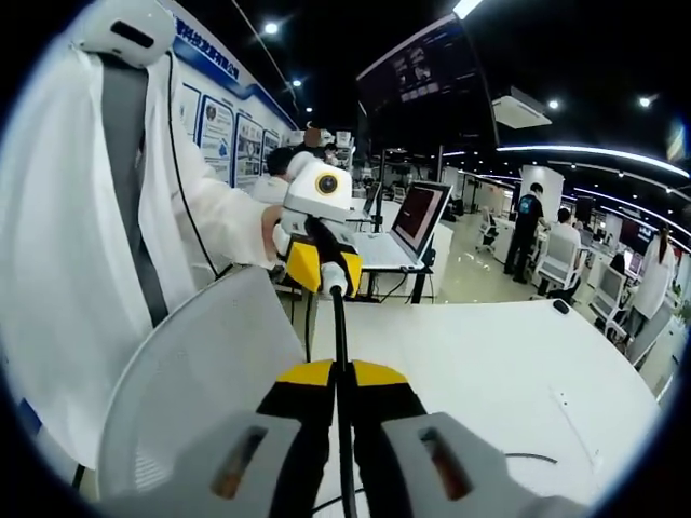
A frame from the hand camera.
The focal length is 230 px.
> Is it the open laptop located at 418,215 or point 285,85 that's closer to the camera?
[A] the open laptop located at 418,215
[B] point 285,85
A
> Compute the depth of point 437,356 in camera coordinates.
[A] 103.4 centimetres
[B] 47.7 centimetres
B
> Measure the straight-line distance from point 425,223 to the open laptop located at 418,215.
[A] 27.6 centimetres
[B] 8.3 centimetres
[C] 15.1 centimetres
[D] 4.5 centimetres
B
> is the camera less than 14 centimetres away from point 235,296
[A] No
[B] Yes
A
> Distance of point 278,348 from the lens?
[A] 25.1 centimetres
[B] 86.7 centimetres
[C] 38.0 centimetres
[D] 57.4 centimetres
C
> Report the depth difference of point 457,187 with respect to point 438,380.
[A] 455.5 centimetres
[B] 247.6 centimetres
A
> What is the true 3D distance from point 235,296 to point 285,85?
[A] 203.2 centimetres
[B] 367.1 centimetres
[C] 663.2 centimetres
B
